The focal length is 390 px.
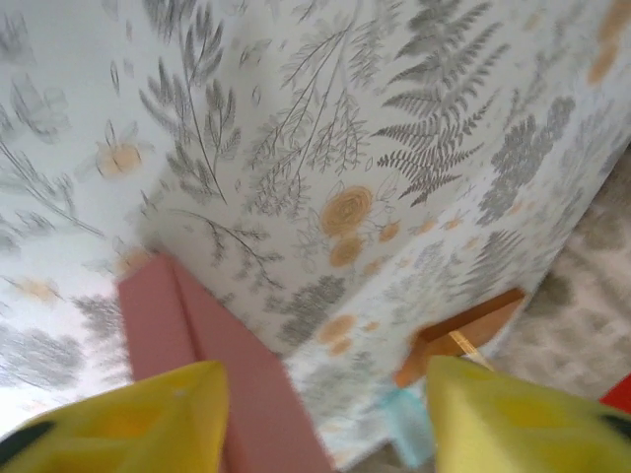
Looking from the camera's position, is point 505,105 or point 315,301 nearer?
point 505,105

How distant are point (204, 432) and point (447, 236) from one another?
313 millimetres

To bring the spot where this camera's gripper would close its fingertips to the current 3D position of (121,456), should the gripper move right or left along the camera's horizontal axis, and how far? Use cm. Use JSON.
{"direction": "left", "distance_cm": 3.2}

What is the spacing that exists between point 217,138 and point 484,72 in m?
0.171

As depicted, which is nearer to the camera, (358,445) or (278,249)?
(278,249)

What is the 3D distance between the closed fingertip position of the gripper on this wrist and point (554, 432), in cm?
4.9

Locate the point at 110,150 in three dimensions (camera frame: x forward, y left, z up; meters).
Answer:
(0.154, 0.084, 0.035)

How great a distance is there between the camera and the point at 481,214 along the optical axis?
0.361 metres

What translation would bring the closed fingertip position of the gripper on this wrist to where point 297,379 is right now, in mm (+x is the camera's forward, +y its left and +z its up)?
(299, 24, -112)

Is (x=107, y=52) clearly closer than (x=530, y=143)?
Yes

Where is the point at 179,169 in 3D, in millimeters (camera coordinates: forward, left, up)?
(175, 64, 31)

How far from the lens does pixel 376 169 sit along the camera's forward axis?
24.4 cm

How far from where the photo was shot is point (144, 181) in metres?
0.170

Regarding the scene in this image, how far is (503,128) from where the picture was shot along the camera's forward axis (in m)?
0.286

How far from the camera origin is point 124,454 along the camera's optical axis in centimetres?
5.7

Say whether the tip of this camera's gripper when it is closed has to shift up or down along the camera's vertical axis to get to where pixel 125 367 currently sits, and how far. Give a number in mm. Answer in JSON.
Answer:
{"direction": "down", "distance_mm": 49}

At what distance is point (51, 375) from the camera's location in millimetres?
218

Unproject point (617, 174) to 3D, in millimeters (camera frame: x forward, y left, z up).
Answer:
(475, -374, 78)

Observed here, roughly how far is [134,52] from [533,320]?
0.766 metres

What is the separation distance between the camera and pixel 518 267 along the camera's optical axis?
523mm

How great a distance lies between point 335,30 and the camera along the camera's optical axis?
6.67 inches

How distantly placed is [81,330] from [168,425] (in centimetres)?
17.9

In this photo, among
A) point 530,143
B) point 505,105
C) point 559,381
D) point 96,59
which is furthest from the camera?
point 559,381

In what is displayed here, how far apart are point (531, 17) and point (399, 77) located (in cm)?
9.7

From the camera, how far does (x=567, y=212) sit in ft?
1.580

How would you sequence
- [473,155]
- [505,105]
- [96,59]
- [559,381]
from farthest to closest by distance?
[559,381]
[473,155]
[505,105]
[96,59]

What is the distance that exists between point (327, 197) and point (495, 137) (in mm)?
147
